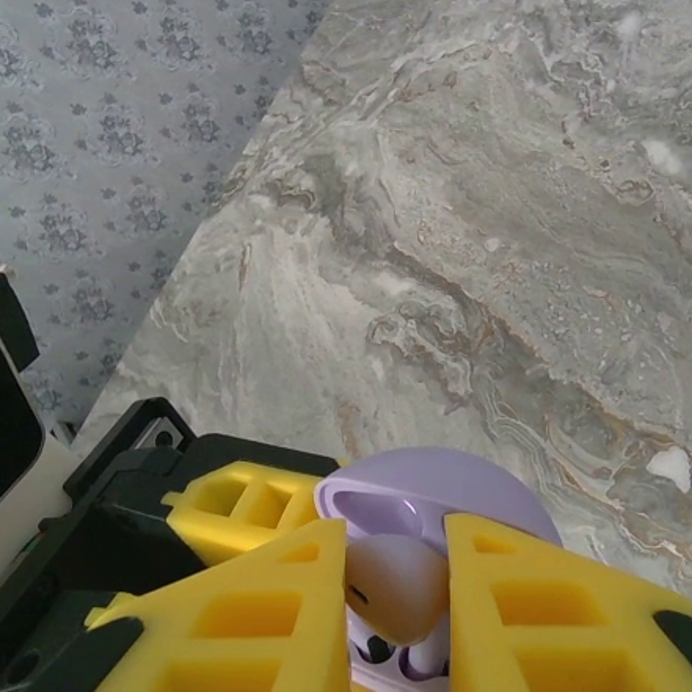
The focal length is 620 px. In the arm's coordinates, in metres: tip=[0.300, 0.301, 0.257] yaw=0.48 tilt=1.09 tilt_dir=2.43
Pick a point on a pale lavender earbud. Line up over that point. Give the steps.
Pale lavender earbud: at (391, 586)
Spot straight below the gripper: (396, 548)
Gap right in the image ≈ 0.001 m
Gap up in the image ≈ -0.005 m
Image right, in the arm's axes = (cos(yaw), sin(yaw)) = (cos(0.48), sin(0.48)) = (0.887, 0.462)
Image up, in the arm's axes = (-sin(yaw), cos(yaw)) = (-0.462, 0.887)
Move = gap right * image right + gap up * image up = 0.001 * (0.887, 0.462) + (-0.005) * (-0.462, 0.887) = (0.003, -0.004) m
New position = tip + move = (0.300, 0.301) + (0.003, -0.004) = (0.303, 0.297) m
Length of the move = sqrt(0.003^2 + (-0.004)^2) = 0.005 m
Already lined up (within 0.02 m)? 0.005 < 0.02, so yes
